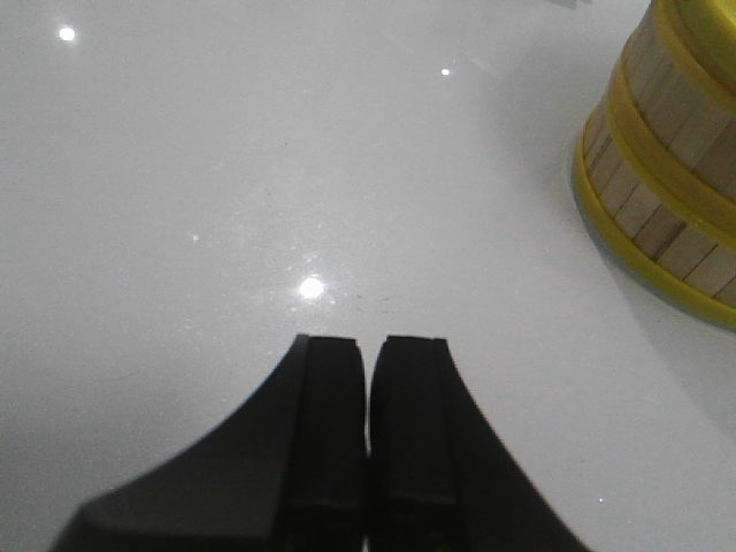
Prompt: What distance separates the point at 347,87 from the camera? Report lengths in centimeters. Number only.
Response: 42.6

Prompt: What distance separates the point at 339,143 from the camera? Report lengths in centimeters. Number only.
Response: 39.1

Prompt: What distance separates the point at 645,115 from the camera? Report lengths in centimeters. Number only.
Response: 31.4

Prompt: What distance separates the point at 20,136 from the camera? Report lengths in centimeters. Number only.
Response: 36.5

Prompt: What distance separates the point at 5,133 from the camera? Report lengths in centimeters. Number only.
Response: 36.5

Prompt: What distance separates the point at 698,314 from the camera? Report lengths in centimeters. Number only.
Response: 33.6

